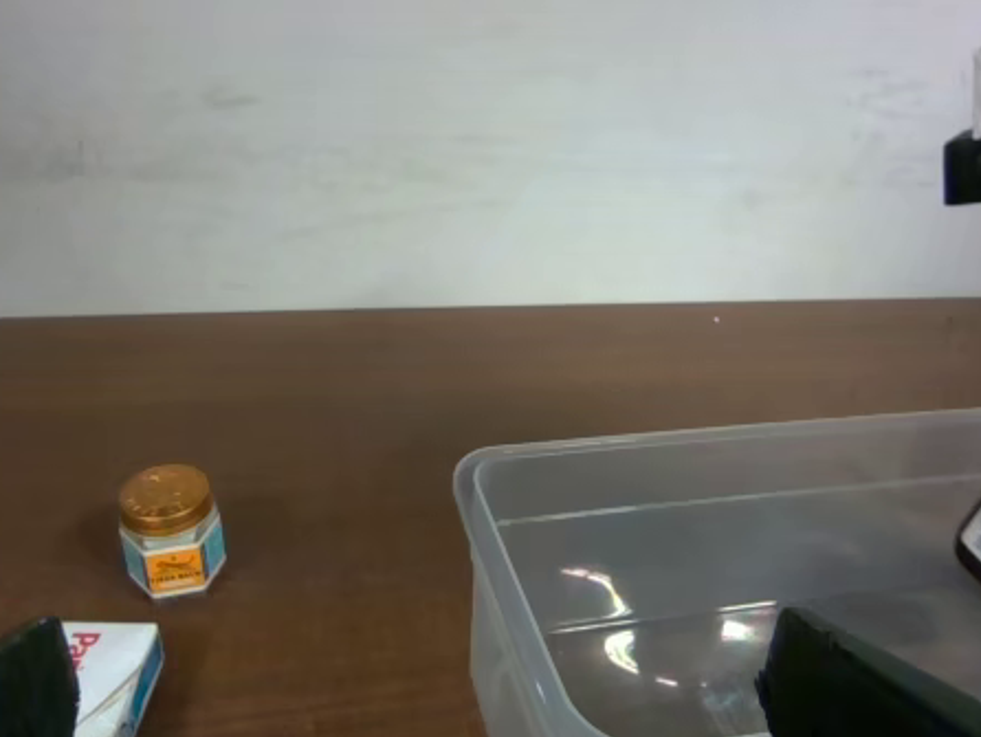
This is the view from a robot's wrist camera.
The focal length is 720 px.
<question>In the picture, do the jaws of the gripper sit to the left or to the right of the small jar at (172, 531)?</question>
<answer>right</answer>
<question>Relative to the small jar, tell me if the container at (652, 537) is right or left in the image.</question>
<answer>right</answer>
